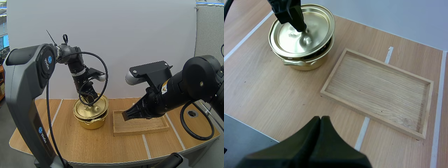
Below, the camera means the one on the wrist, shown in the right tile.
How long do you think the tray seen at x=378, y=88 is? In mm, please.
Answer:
~260 mm.
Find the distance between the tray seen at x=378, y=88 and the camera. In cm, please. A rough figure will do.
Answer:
~36 cm.
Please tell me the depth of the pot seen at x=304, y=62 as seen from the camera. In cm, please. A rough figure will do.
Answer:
~31 cm.
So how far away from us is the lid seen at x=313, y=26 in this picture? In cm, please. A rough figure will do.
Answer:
~35 cm.
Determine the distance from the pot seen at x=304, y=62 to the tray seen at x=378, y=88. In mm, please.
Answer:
~201 mm.
